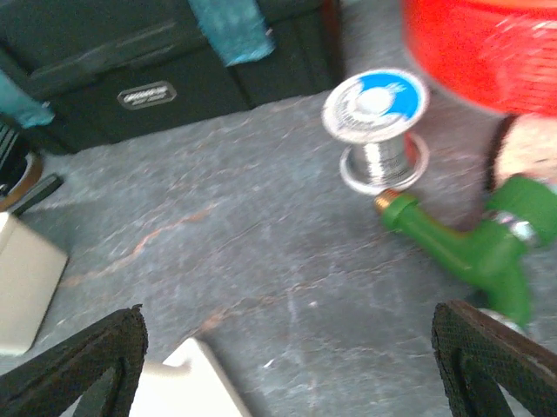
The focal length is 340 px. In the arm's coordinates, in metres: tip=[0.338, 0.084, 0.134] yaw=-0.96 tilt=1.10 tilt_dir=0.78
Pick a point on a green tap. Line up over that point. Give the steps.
Green tap: at (519, 221)
Where the gripper would land: (350, 382)
Offset right in the picture ≈ 0.102 m
Offset up in the picture ≈ 0.067 m
Picture right, in the arm's axes = (cos(yaw), sin(yaw)) = (cos(-0.96), sin(-0.96)) = (0.574, -0.819)
Picture up, in the arm's axes = (-sin(yaw), cos(yaw)) = (0.819, 0.574)
Move = offset right × picture right + offset up × picture up = 0.102 × (0.574, -0.819) + 0.067 × (0.819, 0.574) = (0.113, -0.045) m
Target = tip + move = (0.338, 0.084) + (0.113, -0.045) = (0.451, 0.039) m
Distance to move = √(0.113² + (-0.045)²) = 0.122 m
Lined up before the move (within 0.02 m)? 0.122 ≥ 0.02, so no
